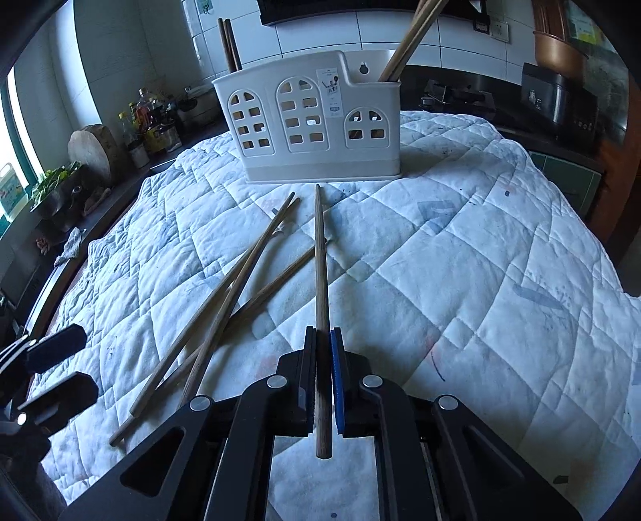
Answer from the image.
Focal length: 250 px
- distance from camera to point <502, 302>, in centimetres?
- The camera is 13.2 centimetres from point <502, 302>.
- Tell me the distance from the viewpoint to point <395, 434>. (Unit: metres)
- About 0.056 metres.
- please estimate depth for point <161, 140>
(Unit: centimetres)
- 65.9 centimetres.
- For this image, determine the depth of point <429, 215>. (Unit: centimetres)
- About 19.9 centimetres.
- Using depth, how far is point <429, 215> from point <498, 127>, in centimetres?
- My estimate is 54.1 centimetres.
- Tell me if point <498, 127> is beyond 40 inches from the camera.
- nope
